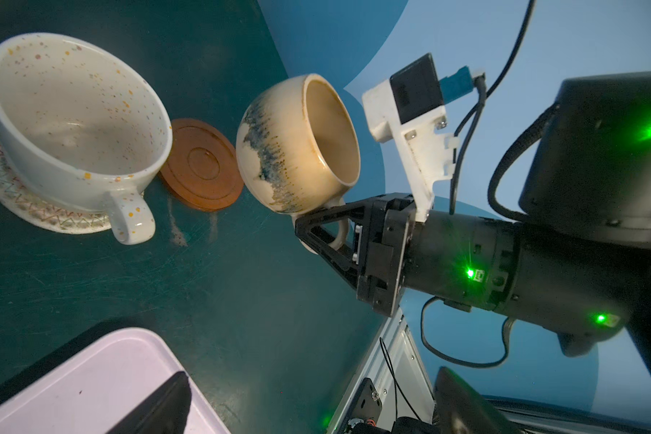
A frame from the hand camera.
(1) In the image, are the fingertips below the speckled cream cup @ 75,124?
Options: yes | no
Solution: yes
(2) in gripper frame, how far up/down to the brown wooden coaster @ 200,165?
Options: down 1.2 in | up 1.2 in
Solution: up 1.2 in
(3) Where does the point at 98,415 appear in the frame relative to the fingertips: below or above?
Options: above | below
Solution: below
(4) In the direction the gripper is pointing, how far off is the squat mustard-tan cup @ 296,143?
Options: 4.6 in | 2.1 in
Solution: 4.6 in
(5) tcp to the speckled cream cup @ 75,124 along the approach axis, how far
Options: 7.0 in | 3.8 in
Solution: 7.0 in
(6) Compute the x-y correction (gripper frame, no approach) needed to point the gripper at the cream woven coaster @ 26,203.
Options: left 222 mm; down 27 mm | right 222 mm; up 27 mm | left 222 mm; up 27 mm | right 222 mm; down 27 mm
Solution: left 222 mm; up 27 mm
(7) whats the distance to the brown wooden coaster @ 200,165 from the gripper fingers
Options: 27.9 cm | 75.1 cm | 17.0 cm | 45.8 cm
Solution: 27.9 cm
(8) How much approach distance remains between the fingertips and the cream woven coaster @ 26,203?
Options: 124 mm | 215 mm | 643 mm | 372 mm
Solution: 124 mm
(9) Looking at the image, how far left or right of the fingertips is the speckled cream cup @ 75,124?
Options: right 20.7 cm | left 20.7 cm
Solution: left 20.7 cm
